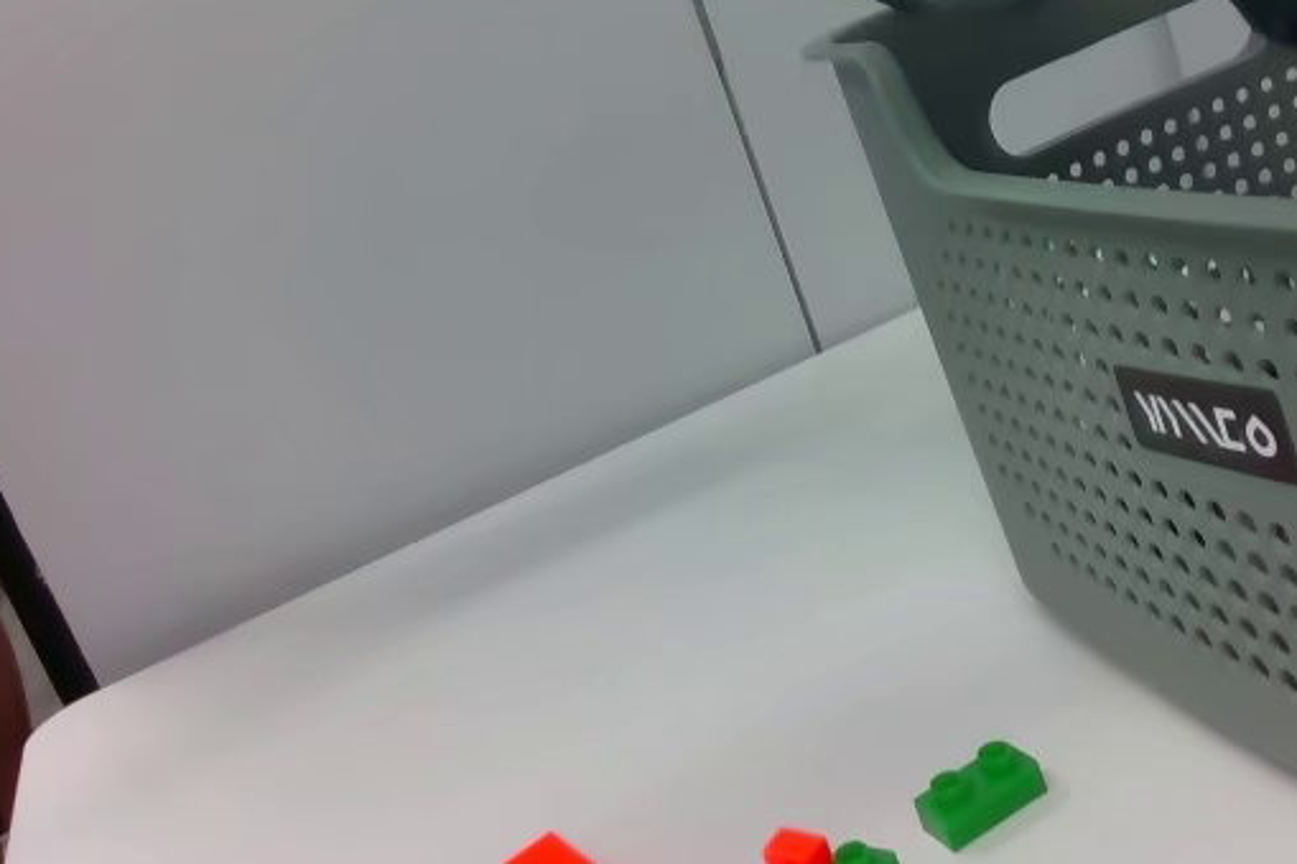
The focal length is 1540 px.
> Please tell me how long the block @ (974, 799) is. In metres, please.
around 0.034 metres
